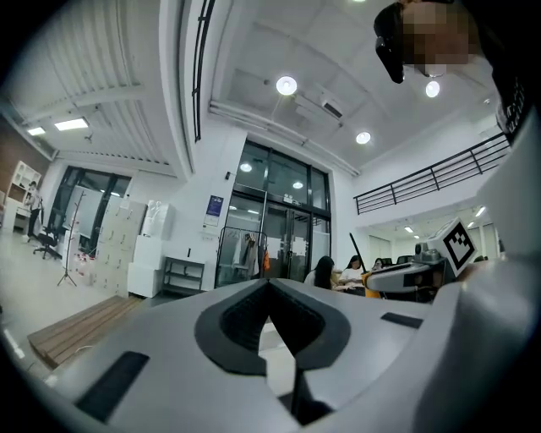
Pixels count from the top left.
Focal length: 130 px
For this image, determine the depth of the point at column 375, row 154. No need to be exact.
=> 3.9 m
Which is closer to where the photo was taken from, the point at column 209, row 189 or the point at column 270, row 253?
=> the point at column 209, row 189
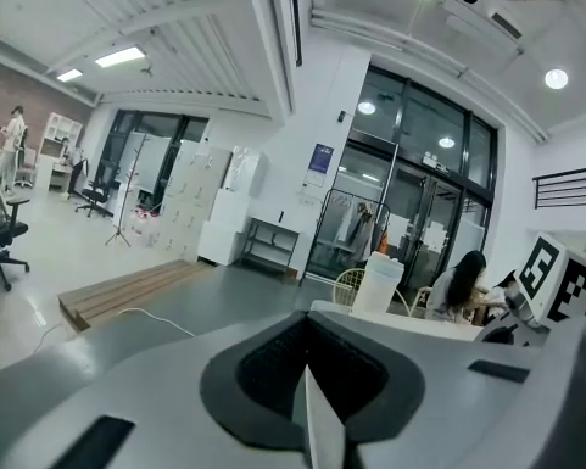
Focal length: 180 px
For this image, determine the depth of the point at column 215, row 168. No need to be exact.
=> 2.4 m
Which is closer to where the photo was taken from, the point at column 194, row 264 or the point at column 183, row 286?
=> the point at column 183, row 286
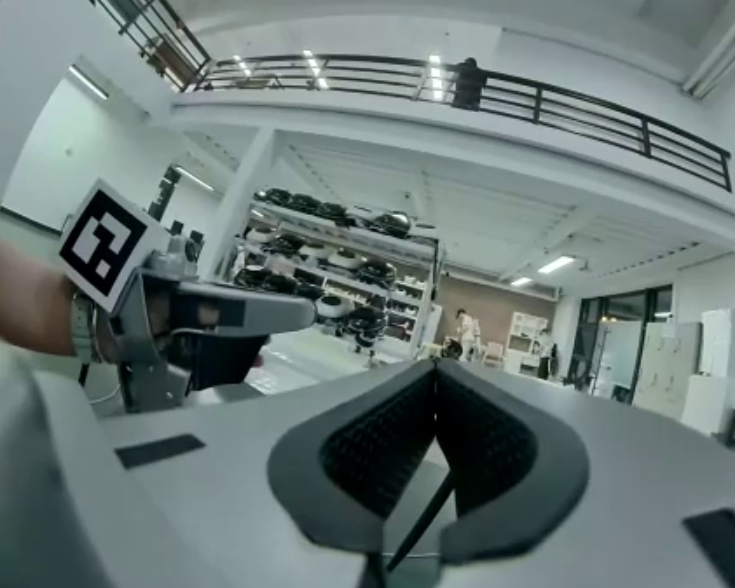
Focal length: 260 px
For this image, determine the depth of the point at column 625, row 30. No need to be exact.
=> 1.2 m
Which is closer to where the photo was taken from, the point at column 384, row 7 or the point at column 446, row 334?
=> the point at column 384, row 7
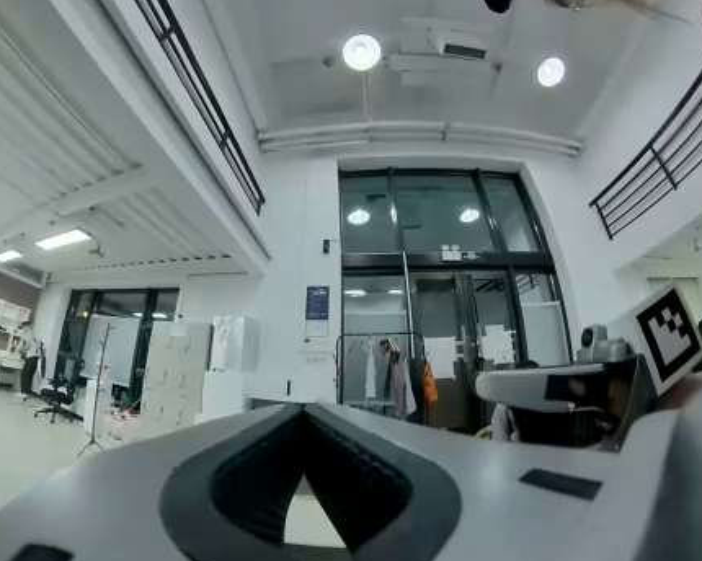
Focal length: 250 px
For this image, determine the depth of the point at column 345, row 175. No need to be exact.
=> 4.3 m
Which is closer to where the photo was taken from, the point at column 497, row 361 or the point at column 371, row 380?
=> the point at column 371, row 380
